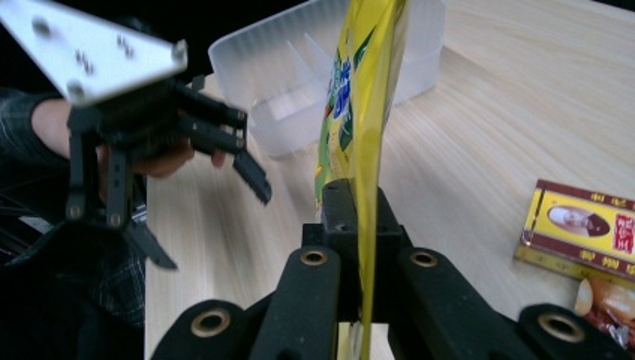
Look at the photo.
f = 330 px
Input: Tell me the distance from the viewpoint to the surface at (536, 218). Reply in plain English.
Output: 21.9 centimetres from the camera.
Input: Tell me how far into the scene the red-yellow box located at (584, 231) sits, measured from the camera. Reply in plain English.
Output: Approximately 20.6 centimetres.
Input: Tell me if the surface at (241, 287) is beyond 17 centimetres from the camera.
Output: Yes.
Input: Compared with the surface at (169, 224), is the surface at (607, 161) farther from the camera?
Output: No.
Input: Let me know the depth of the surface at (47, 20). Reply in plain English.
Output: About 15.7 centimetres from the camera.
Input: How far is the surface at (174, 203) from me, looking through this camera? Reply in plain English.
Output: The depth is 35.5 centimetres.
